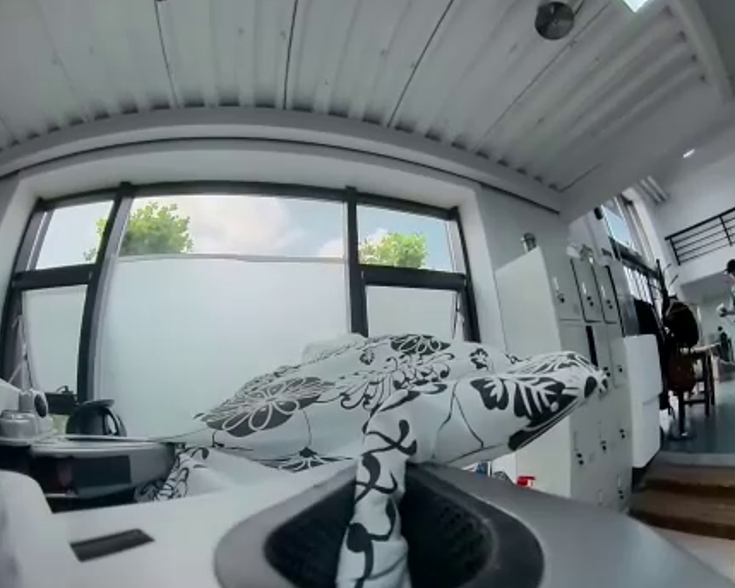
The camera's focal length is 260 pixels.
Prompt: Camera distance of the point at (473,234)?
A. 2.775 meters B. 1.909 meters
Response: B

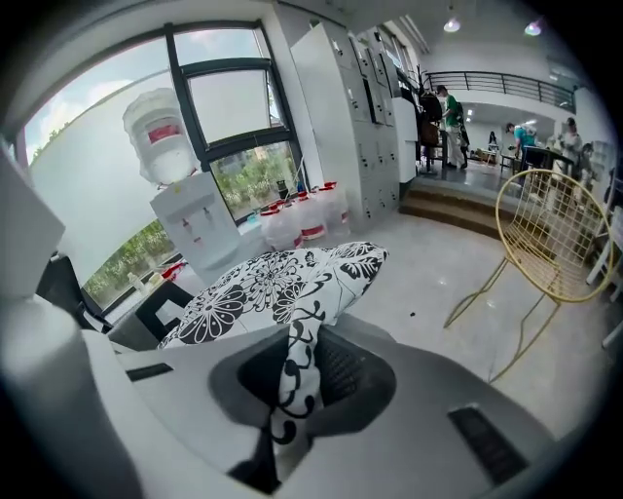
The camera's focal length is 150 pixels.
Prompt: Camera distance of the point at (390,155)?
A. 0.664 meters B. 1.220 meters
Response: B

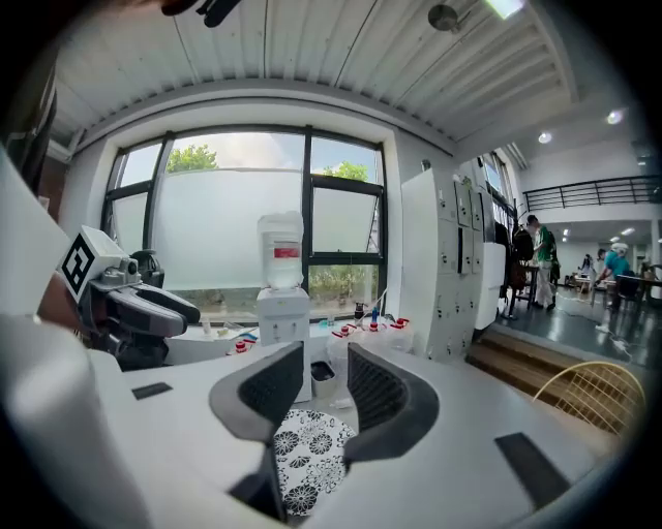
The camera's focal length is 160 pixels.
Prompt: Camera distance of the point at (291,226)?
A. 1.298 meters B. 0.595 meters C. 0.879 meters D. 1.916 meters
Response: C

